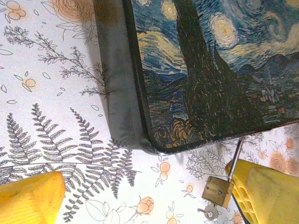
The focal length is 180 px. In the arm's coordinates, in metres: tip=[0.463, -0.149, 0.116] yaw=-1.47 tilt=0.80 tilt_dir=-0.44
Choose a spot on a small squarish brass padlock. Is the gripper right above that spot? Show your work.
Small squarish brass padlock: pixel (217, 191)
Where the gripper would land: (108, 166)
Error right in the image ≈ 0.111 m
Error up in the image ≈ -0.029 m
Image right, in the arm's axes = (cos(yaw), sin(yaw)) = (cos(-1.47), sin(-1.47)) = (0.101, -0.995)
Image up, in the arm's axes = (-sin(yaw), cos(yaw)) = (0.995, 0.101)
Move = error right × image right + error up × image up = 0.111 × (0.101, -0.995) + (-0.029) × (0.995, 0.101) = (-0.018, -0.113) m
New position = tip + move = (0.463, -0.149) + (-0.018, -0.113) = (0.445, -0.262) m
Length of the move = √((-0.018)² + (-0.113)²) = 0.114 m
Lined up (within 0.02 m)? 0.114 ≥ 0.02, so no
